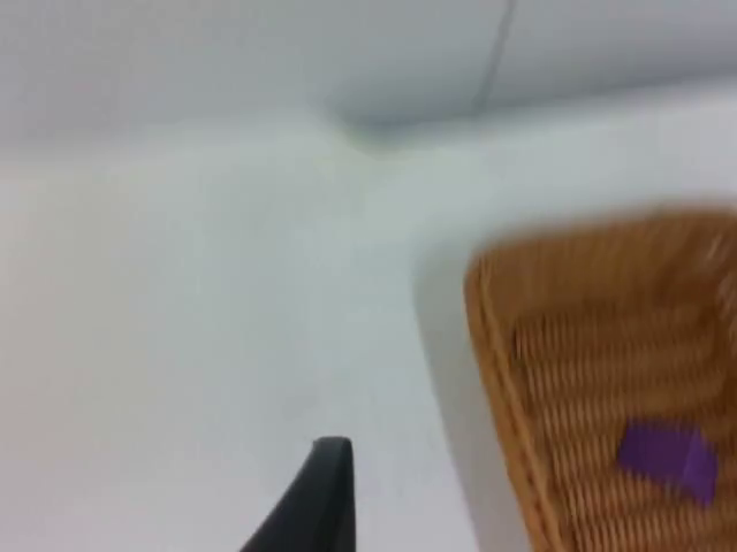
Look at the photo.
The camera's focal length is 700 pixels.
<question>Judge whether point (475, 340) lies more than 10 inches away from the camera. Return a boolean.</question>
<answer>True</answer>
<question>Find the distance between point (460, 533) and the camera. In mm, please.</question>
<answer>About 419 millimetres</answer>
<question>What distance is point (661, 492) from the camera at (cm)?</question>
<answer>About 43.1 centimetres</answer>
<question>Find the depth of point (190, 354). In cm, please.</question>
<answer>About 44.3 centimetres</answer>
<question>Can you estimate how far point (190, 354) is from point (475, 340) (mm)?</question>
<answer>About 178 millimetres</answer>
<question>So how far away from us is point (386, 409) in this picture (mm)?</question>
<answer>About 440 millimetres</answer>
